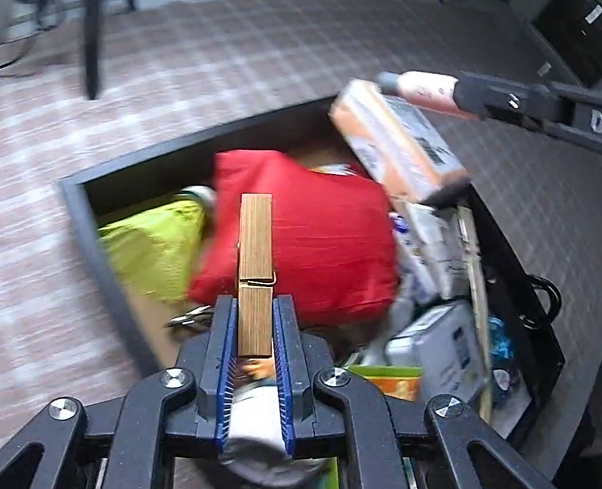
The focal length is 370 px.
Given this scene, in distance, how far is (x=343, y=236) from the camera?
0.665 ft

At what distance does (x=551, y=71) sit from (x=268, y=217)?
1186mm

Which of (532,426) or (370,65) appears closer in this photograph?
(532,426)

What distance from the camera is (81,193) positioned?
17.9 centimetres

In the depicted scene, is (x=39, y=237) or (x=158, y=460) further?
(x=39, y=237)

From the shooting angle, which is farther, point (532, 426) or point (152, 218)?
point (532, 426)

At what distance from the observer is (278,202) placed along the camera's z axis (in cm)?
19.6

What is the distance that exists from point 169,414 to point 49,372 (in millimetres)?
167

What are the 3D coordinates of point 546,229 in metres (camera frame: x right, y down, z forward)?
(0.352, -0.011, 0.438)

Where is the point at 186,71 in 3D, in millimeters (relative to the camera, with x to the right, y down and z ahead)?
(-103, -158, 298)

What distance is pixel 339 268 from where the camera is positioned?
7.65 inches

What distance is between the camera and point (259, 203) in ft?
0.446

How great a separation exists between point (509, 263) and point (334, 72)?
0.269 meters

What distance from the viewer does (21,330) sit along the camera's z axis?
17.4 centimetres

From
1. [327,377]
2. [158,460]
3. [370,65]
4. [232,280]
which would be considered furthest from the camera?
[370,65]

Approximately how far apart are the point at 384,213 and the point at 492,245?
0.149 metres

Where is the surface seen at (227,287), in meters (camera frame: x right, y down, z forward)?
(-0.035, 0.021, 0.173)

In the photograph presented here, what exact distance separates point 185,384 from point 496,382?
25.8 centimetres

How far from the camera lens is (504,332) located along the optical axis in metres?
0.265

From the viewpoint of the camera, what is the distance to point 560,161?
0.563m

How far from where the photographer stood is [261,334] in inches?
4.68

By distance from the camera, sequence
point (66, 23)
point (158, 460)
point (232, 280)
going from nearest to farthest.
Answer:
point (158, 460)
point (232, 280)
point (66, 23)
